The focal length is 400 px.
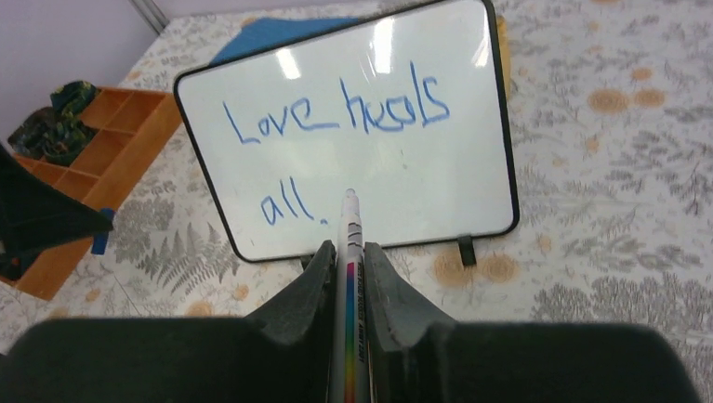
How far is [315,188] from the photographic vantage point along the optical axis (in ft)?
1.285

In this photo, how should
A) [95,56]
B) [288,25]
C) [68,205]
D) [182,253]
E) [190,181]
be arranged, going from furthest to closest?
[95,56], [288,25], [190,181], [182,253], [68,205]

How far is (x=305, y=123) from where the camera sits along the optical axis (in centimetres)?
36.9

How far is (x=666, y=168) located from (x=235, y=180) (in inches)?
16.86

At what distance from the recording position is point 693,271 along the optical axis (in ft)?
1.105

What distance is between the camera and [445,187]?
36.1 cm

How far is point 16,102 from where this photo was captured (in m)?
0.688

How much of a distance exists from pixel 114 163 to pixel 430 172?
0.470 meters

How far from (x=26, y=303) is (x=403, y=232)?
0.530m

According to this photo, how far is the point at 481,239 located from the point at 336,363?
33.7 cm

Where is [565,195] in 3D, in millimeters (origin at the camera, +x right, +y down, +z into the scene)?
(212, -6, 406)

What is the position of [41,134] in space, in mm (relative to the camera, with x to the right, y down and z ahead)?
(-517, -111, 648)

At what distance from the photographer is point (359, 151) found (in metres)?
0.367

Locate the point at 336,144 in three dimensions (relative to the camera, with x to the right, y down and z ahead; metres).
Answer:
(-0.018, -0.052, 0.369)

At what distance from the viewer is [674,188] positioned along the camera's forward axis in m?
0.379

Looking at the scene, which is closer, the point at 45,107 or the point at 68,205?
the point at 68,205

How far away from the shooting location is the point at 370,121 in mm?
354

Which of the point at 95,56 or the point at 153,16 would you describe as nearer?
the point at 95,56

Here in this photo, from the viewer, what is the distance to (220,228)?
20.16 inches

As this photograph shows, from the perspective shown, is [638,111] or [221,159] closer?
[221,159]

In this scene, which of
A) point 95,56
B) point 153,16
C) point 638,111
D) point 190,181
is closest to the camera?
point 638,111

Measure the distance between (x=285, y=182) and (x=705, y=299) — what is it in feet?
1.223

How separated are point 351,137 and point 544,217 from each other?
0.683 ft
